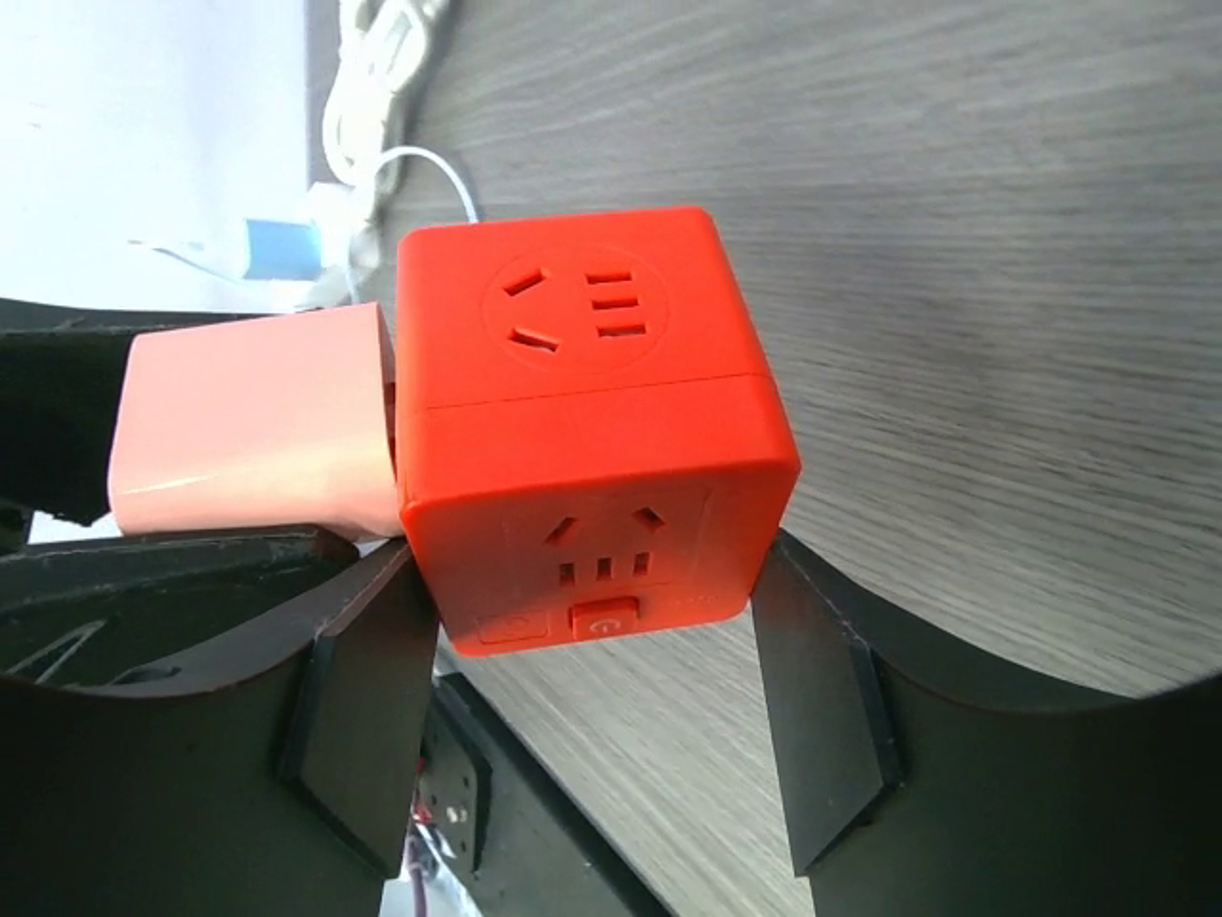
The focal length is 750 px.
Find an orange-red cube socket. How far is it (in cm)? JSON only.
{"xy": [600, 463], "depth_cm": 10.5}
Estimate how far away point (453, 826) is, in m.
0.395
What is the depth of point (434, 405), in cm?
11.0
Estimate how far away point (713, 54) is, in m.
0.206
